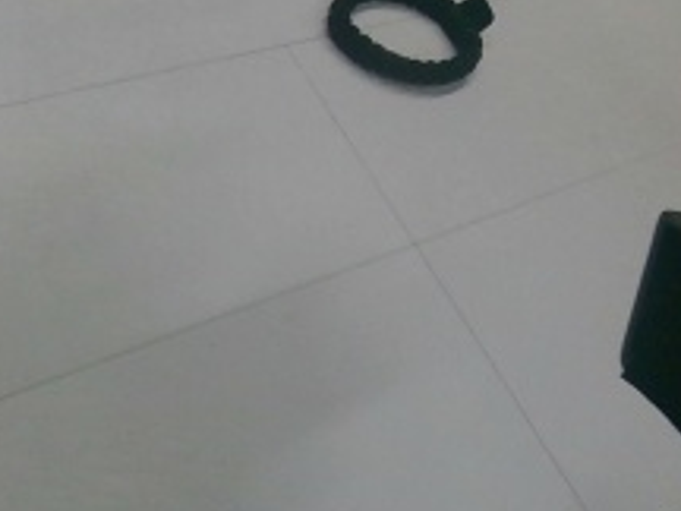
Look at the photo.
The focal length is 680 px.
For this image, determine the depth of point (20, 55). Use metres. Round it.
around 0.22 m

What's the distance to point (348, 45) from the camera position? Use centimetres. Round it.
around 26 cm

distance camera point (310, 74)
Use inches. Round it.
around 10 in

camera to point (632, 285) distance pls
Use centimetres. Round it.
around 25 cm

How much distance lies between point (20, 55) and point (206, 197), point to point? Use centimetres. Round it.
around 8 cm

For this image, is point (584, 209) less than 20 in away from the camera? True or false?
true

